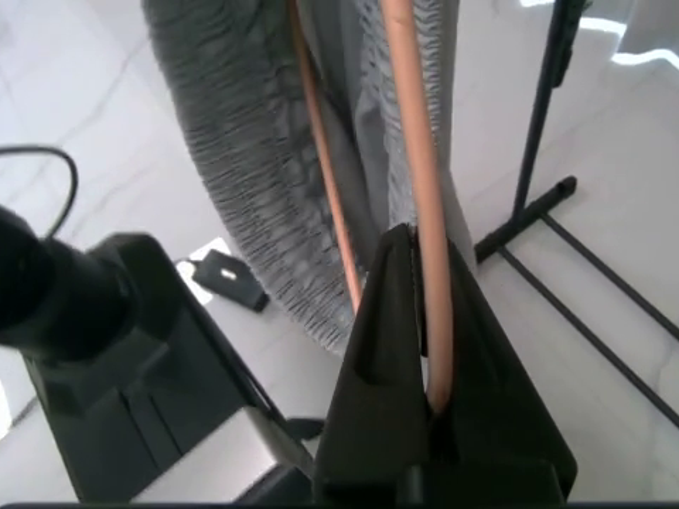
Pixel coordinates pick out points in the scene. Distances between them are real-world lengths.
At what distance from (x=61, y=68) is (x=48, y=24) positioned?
0.298 meters

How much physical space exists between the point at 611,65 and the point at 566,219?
55.8 centimetres

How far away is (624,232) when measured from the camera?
3.443ft

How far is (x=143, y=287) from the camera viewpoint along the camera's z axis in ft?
1.361

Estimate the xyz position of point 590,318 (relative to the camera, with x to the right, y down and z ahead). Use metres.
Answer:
(0.559, 0.144, 0.975)

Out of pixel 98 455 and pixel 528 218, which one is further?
pixel 528 218

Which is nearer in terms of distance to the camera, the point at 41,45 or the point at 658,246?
the point at 658,246

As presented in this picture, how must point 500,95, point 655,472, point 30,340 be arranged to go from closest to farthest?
point 30,340
point 655,472
point 500,95

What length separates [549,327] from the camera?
98.6 centimetres

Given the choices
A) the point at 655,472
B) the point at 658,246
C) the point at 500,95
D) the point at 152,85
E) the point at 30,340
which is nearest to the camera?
the point at 30,340

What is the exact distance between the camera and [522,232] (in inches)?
43.32

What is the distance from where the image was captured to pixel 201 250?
1.232 metres

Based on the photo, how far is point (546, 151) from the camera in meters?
1.198

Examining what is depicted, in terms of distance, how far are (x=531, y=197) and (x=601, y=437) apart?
1.918ft

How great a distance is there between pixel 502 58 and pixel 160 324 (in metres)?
1.353

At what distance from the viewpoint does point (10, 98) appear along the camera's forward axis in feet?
5.496

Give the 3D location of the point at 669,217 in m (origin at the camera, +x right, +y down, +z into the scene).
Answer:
(0.799, -0.091, 1.040)

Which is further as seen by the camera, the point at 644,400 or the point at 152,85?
the point at 152,85

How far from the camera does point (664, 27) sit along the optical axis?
1183 millimetres

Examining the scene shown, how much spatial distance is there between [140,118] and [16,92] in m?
0.555

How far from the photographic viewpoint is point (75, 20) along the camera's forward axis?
5.907ft

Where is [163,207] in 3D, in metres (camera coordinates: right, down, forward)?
(-0.493, -0.133, 1.321)

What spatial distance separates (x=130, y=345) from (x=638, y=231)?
3.647ft
